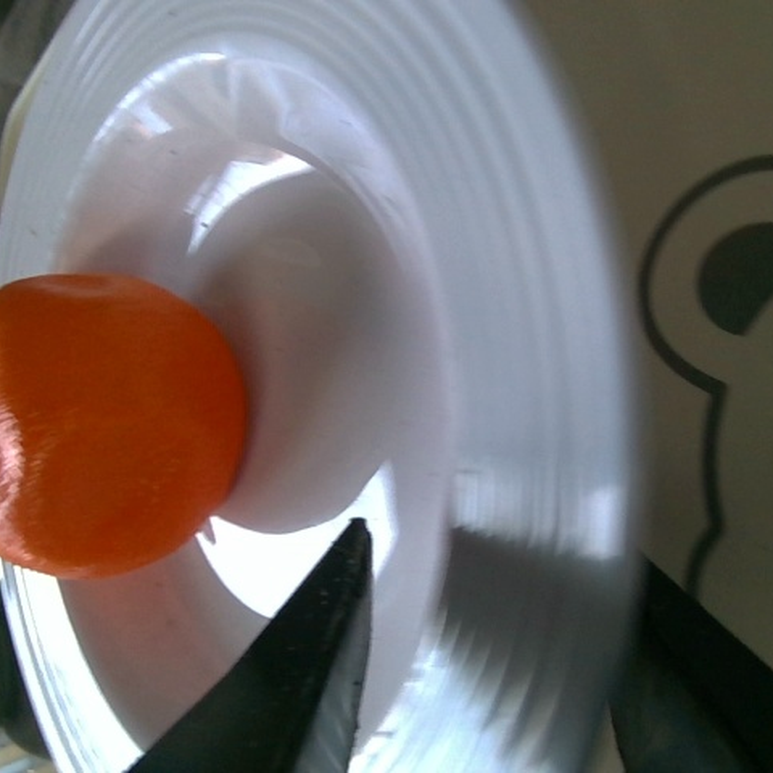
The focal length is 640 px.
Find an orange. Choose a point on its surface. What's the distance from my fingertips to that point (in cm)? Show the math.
Where the fingertips would meet: at (474, 538), depth: about 10.0 cm
Orange: at (95, 395), depth: about 13.0 cm
Ahead = object depth - fingertip depth = 13.0 - 10.0 = 3.0 cm
Right of the fingertips: about -7.5 cm
Down from the fingertips: about -2.2 cm
Distance = sqrt(ahead^2 + right^2 + down^2) = sqrt(3.0^2 + (-7.5)^2 + (-2.2)^2) = 8.4 cm
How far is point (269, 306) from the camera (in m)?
0.158
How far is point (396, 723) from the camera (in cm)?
10.1
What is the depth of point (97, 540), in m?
0.136
